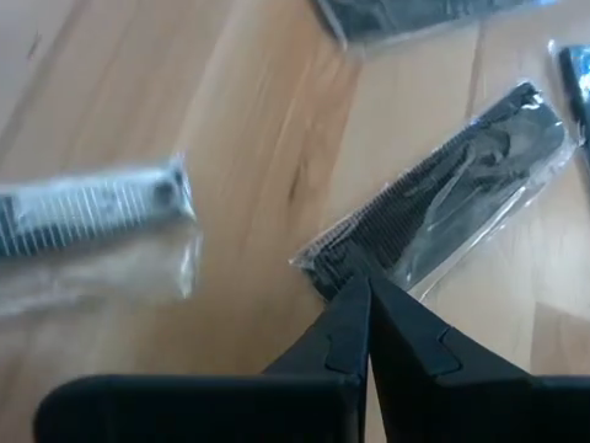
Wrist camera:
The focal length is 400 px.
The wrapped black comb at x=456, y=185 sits 13.1 cm from the camera.
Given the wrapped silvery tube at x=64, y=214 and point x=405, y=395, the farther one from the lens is the wrapped silvery tube at x=64, y=214.
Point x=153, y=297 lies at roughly 10.1 cm from the camera.
